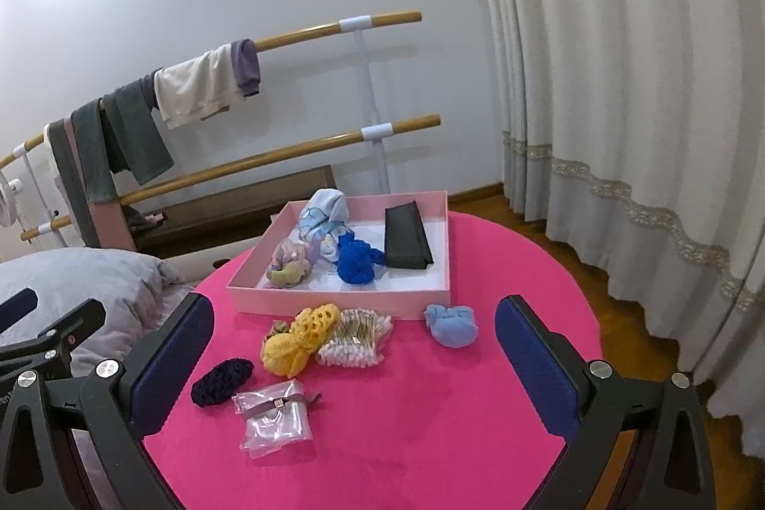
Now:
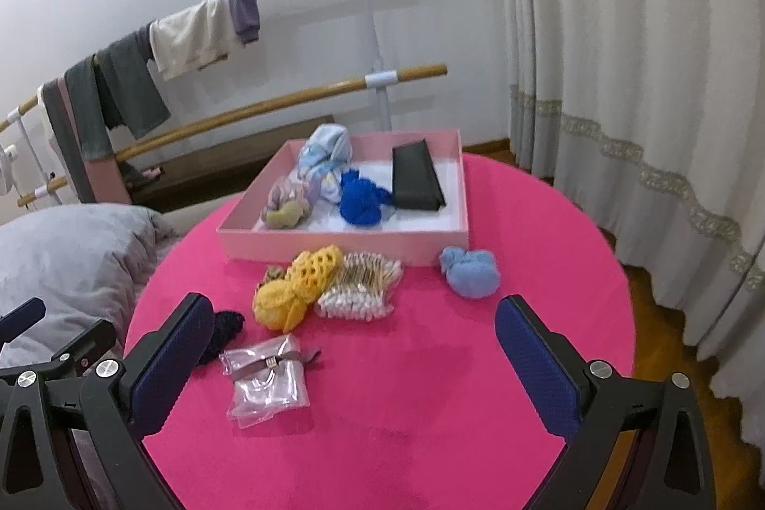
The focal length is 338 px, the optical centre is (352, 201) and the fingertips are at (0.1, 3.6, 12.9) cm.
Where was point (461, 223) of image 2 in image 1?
[445, 281]
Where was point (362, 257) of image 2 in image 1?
[357, 313]
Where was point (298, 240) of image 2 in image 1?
[300, 298]
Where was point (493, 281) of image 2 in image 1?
[471, 333]
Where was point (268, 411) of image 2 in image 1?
[276, 443]
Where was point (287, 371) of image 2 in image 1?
[293, 410]
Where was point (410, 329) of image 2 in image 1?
[399, 375]
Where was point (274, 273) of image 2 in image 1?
[280, 327]
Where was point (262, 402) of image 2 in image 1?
[270, 436]
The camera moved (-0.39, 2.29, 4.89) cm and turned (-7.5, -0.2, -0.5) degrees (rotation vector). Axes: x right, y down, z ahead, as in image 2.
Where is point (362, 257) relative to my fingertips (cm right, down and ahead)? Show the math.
Same point in image 1: (357, 313)
Lens distortion: small
With the camera's turn undone = (357, 313) rotated by (7.5, 0.2, 0.5) degrees = (357, 266)
Shift in y = 266 - 257 = 9 px, too small to triangulate
Depth ≈ 33.7 cm
Right of the camera = (x - centre x) × depth / focal length = (362 - 352) × 33.7 / 338 = 1.0 cm
Down from the camera = (y - centre y) × depth / focal length = (257 - 201) × 33.7 / 338 = 5.6 cm
Offset = (right, down, depth) - fingertips = (1.0, 5.6, 33.7) - (0.1, 3.6, 12.9) = (0.9, 2.0, 20.8) cm
Between the fingers? no
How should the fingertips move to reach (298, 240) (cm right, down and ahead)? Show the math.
Same point in image 1: (300, 298)
Lens distortion: too large to triangulate
Depth ≈ 36.0 cm
Right of the camera ≈ -5.8 cm
Down from the camera ≈ 4.3 cm
Offset = (right, down, depth) - fingertips = (-5.8, 4.3, 36.0) - (0.1, 3.6, 12.9) = (-5.9, 0.7, 23.1) cm
Between the fingers? no
